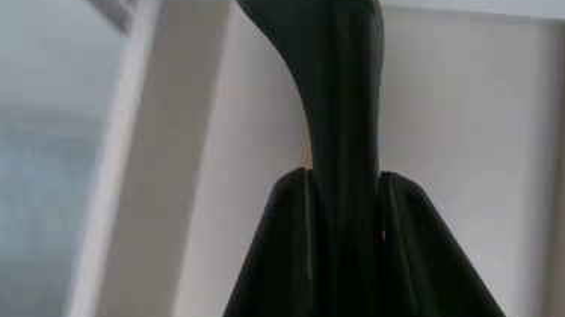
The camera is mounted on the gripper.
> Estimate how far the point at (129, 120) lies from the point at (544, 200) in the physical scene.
39.0 centimeters
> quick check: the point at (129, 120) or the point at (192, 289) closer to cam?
The point at (129, 120)
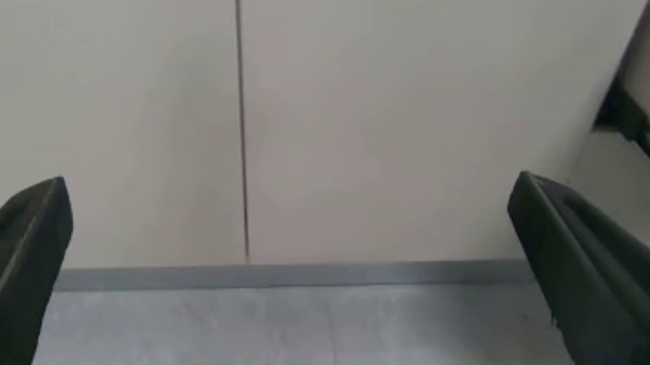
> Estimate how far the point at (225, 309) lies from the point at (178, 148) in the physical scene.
34.6 centimeters
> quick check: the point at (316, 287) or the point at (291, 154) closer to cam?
The point at (291, 154)
